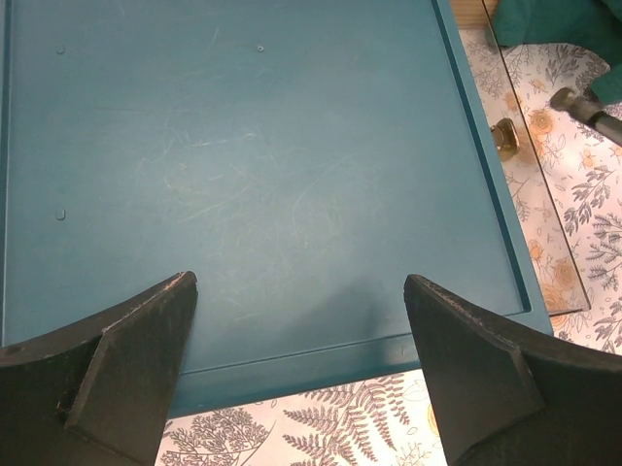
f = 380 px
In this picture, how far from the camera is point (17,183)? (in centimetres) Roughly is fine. 15 centimetres
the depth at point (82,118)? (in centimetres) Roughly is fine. 16 centimetres
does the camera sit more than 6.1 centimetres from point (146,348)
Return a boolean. true
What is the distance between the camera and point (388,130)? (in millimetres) 189 millimetres
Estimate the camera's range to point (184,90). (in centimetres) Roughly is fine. 18 centimetres
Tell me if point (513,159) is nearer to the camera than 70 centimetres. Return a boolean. true
